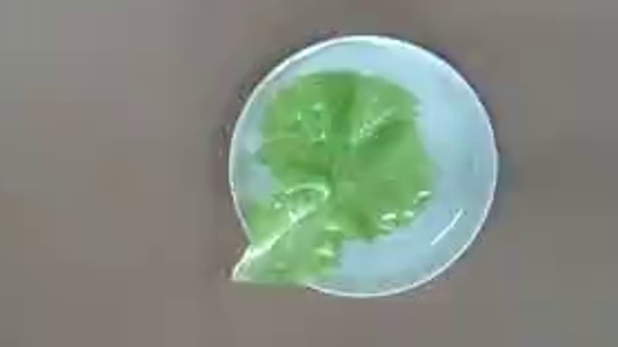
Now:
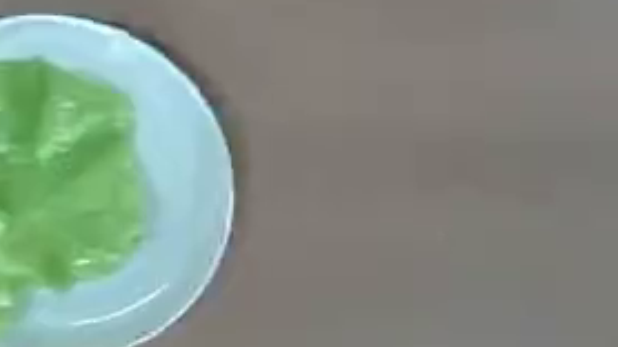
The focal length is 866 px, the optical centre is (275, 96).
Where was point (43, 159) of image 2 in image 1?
[354, 143]
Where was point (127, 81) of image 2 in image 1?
[414, 82]
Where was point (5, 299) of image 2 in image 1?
[329, 248]
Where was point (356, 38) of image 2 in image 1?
[579, 40]
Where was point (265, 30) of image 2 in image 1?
[511, 38]
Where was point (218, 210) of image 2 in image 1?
[485, 179]
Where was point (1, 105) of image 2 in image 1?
[323, 105]
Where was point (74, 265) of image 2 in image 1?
[380, 221]
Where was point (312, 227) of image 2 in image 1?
[552, 186]
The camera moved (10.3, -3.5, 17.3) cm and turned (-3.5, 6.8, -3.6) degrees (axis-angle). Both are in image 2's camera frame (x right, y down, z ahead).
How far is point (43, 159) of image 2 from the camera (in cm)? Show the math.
Match in image 1: (354, 143)
Lens distortion: small
Corrected for the turn = (354, 143) rotated by (3.5, -6.8, 3.6) degrees = (250, 92)
Parallax in x = 250 − 43 = 207 px
Pixels from centre = 250 − 275 = -25 px
Depth = (focal length × move right − pixels from centre × move ahead) / parallax = (866 × 10.3 − (-25) × 17.3) / 207 = (8919.8 − (-432.5)) / 207 = 9352.3 / 207 = 45.2 cm
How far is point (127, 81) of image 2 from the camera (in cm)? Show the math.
Match in image 1: (414, 82)
Lens distortion: small
Corrected for the turn = (414, 82) rotated by (3.5, -6.8, 3.6) degrees = (313, 35)
Parallax in x = 313 − 127 = 186 px
Pixels from centre = 313 − 275 = 38 px
Depth = (focal length × move right − pixels from centre × move ahead) / parallax = (866 × 10.3 − 38 × 17.3) / 186 = (8919.8 − 657.4) / 186 = 8262.4 / 186 = 44.4 cm
